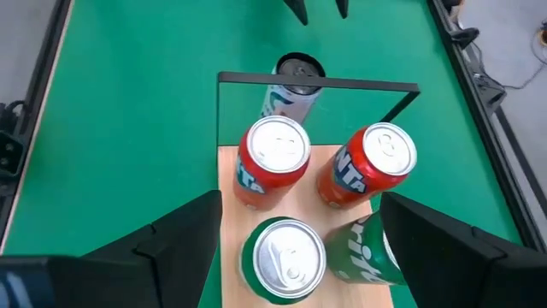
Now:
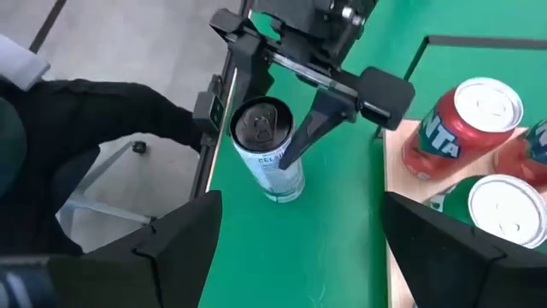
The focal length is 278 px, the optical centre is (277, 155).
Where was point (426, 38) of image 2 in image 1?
[219, 75]
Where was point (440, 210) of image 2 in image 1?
[241, 258]
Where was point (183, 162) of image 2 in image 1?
hidden
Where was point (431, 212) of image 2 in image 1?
on the gripper
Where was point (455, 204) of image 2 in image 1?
[247, 255]
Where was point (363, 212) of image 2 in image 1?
hidden
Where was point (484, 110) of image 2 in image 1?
[276, 150]
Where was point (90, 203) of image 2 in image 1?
out of view
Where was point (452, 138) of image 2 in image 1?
[252, 179]
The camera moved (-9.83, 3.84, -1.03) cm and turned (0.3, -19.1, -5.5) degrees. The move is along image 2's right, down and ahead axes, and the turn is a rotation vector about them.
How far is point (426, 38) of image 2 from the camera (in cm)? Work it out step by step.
Match in image 1: (219, 75)
Lens distortion: small
Without the rotation = (219, 75) rotated by (-0.3, 19.1, 5.5) degrees = (320, 77)
Parallax in x = 320 - 426 = -106 px
Pixels from centre = 320 - 277 = 43 px
Depth = (focal length * move right - pixels from centre * move ahead) / parallax = (278 * (-9.83) - 43 * (-1.03)) / (-106) = (-2732.74 - (-44.29)) / (-106) = -2688.45 / (-106) = 25.4 cm
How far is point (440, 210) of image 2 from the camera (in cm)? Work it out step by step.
Match in image 1: (241, 258)
Lens distortion: small
Without the rotation = (241, 258) rotated by (-0.3, 19.1, 5.5) degrees = (325, 261)
Parallax in x = 325 - 440 = -115 px
Pixels from centre = 325 - 277 = 48 px
Depth = (focal length * move right - pixels from centre * move ahead) / parallax = (278 * (-9.83) - 48 * (-1.03)) / (-115) = (-2732.74 - (-49.44)) / (-115) = -2683.3 / (-115) = 23.3 cm
